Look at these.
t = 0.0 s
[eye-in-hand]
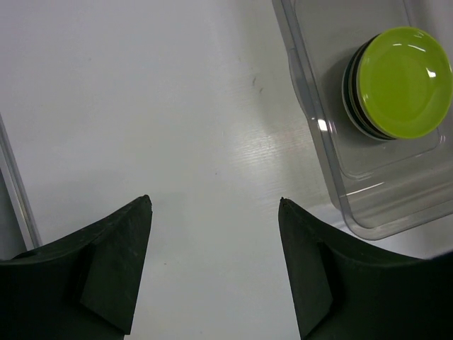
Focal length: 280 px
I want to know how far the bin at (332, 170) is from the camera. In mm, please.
429 millimeters
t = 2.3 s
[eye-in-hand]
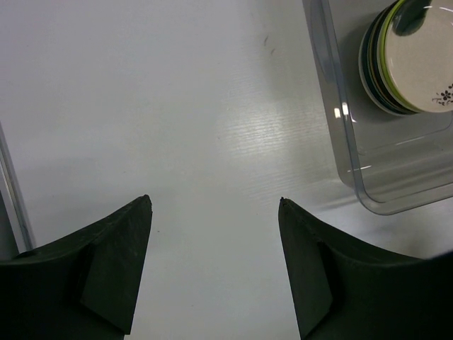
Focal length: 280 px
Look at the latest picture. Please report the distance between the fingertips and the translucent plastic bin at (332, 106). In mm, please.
312 millimeters
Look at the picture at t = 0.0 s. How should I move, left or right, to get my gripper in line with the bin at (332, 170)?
right
